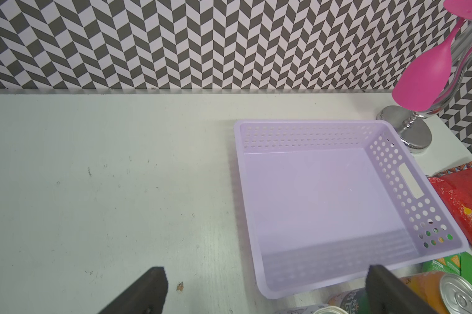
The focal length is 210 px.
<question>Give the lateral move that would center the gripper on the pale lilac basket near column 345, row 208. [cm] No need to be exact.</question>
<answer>18 cm right</answer>
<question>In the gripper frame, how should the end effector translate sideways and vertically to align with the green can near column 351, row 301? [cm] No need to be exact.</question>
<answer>11 cm right, 17 cm down</answer>
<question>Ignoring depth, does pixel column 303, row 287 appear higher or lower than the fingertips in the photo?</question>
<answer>lower</answer>
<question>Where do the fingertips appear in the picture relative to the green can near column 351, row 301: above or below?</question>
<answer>above</answer>
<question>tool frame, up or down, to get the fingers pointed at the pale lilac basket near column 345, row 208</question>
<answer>down</answer>
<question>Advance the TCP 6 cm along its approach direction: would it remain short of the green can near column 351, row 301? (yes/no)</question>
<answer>yes</answer>
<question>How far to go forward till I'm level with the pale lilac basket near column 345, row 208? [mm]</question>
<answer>259 mm</answer>
